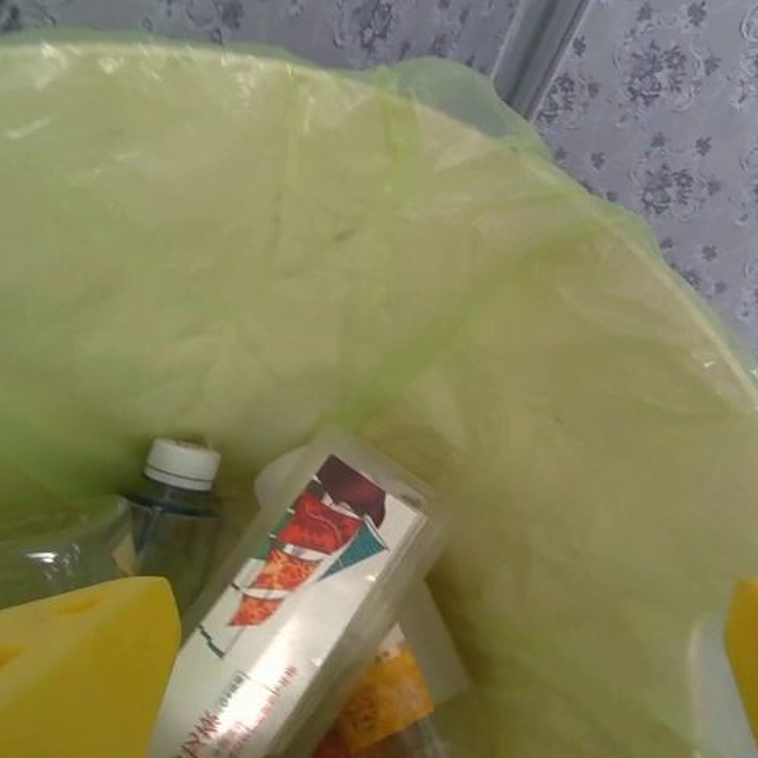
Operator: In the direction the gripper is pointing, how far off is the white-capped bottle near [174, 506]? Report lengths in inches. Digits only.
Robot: 6.4
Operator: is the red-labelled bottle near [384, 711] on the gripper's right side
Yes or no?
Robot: No.
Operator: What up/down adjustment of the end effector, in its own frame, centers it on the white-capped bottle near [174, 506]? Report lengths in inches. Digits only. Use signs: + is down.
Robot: 4.1
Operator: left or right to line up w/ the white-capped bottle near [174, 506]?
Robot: left
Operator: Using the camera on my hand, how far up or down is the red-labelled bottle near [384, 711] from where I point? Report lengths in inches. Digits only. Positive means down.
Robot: 6.1
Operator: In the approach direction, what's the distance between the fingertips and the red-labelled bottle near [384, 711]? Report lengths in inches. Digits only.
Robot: 3.8
